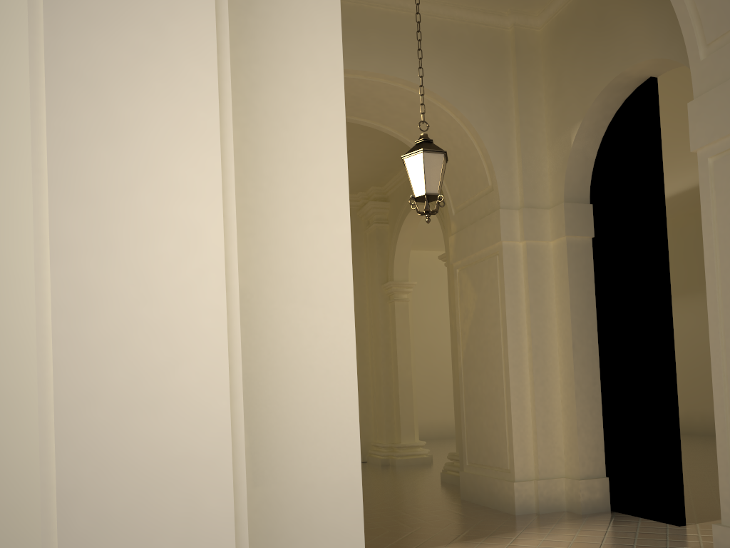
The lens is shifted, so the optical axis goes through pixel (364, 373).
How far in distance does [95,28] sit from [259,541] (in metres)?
1.95

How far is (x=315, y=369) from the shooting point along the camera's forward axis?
8.77ft

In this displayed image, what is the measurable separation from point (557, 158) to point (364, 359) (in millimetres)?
8079

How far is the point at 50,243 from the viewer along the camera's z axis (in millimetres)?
1997

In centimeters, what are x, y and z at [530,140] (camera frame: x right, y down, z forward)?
(220, -310, 833)

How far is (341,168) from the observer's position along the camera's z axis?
2.76 metres

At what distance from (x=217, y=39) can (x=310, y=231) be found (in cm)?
80

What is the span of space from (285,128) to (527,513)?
6598mm

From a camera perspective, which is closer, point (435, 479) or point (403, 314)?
point (435, 479)

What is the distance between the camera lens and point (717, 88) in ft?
16.6

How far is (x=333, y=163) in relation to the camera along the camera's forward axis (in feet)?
9.01

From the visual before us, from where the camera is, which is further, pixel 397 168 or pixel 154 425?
pixel 397 168

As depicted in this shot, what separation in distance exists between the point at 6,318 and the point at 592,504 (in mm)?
6903

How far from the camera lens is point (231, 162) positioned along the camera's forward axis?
7.33 feet

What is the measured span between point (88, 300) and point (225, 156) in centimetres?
70

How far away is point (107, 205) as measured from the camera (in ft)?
6.75

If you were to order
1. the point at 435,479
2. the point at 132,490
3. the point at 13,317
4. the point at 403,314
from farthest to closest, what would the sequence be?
1. the point at 403,314
2. the point at 435,479
3. the point at 13,317
4. the point at 132,490

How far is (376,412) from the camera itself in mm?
15256

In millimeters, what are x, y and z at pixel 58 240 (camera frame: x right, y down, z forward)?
(-986, -426, 2005)

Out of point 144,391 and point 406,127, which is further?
point 406,127

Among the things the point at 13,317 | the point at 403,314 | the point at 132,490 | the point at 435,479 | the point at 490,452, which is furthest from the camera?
the point at 403,314

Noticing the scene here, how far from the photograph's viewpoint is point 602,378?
26.6 ft

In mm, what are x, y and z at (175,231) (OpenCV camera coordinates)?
(-644, -484, 2125)
